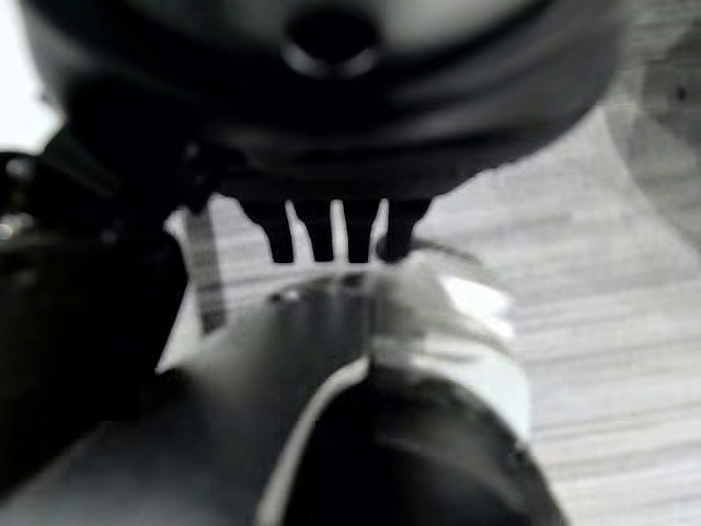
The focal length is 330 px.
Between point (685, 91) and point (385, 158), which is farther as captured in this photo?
point (685, 91)

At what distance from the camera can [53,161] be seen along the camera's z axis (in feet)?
0.20

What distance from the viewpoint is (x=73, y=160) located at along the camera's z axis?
0.06m

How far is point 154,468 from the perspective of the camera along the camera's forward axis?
0.06m

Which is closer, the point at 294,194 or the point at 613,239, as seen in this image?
the point at 294,194

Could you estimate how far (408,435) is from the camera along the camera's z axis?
135mm

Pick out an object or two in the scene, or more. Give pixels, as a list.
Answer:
- striped floor (613, 329)

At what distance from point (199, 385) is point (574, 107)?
0.10 m

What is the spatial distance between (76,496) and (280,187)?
0.240 ft

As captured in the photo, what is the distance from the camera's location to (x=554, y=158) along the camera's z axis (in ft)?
1.91

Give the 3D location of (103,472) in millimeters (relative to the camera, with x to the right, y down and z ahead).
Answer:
(-49, 39, 65)

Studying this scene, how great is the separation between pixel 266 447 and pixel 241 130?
0.208 feet

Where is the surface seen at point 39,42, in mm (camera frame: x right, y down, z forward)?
(-44, -33, 46)

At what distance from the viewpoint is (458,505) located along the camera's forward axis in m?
0.12

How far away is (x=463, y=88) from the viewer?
0.167 feet

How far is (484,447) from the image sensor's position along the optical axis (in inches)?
4.27

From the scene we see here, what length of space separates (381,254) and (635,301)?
635 millimetres

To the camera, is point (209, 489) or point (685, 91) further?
point (685, 91)
